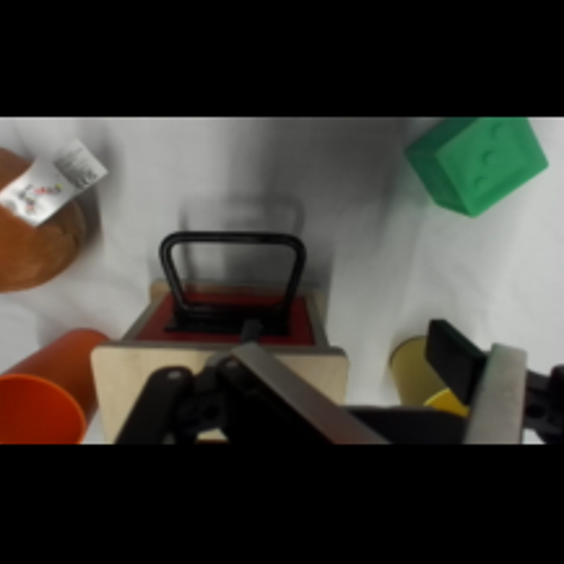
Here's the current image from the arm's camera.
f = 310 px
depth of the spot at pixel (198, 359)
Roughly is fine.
roughly 19 centimeters
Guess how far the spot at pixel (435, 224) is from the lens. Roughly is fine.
roughly 27 centimeters
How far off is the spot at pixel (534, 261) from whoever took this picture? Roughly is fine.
roughly 29 centimeters
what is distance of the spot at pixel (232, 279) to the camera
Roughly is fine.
roughly 29 centimeters
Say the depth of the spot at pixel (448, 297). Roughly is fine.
roughly 30 centimeters
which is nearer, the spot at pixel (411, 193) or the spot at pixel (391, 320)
the spot at pixel (411, 193)
